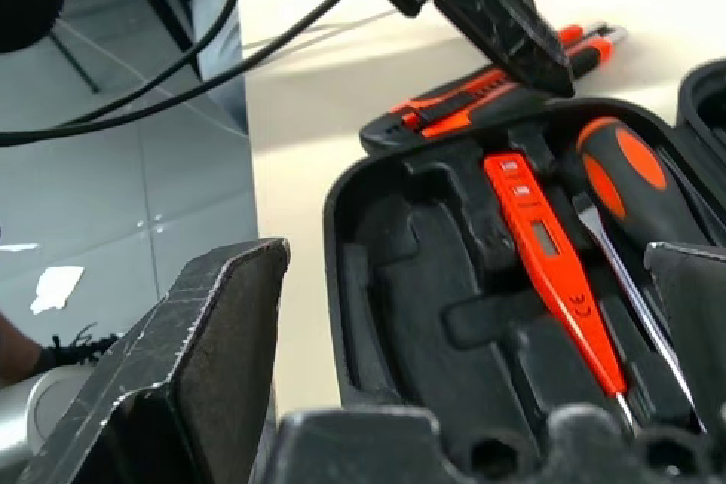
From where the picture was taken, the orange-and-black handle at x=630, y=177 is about 21.5 centimetres away.
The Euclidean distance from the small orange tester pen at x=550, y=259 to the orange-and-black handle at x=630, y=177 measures 4.4 centimetres.
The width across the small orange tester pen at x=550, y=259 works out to 1.6 centimetres.
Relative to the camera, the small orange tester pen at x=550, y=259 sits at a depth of 20.6 centimetres.
